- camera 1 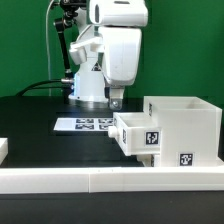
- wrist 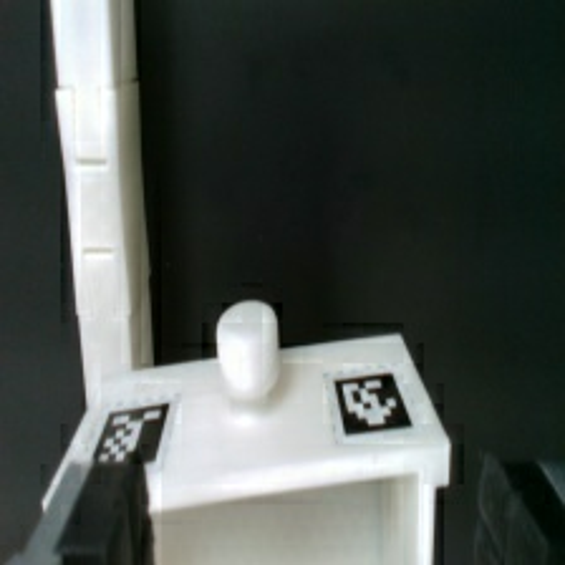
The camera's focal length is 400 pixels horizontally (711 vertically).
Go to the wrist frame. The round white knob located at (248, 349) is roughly two centimetres across.
